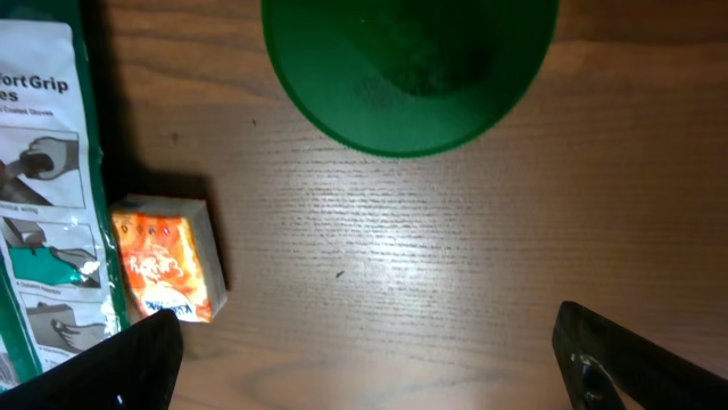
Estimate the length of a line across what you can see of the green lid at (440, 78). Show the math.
Actual span ≈ 6.0 cm
Edge pixels: (279, 78), (532, 78)
Span in the image = 532 − 279 = 253 px
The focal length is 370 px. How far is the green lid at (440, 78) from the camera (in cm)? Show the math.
Distance from the camera = focal length × actual span / span in the image = 370 × 6.0 / 253 = 8.8 cm
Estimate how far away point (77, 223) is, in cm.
18.9
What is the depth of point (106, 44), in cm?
18.0
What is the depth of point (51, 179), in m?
0.18
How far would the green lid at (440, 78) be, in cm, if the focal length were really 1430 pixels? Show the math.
Distance from the camera = focal length × actual span / span in the image = 1430 × 6.0 / 253 = 33.9 cm
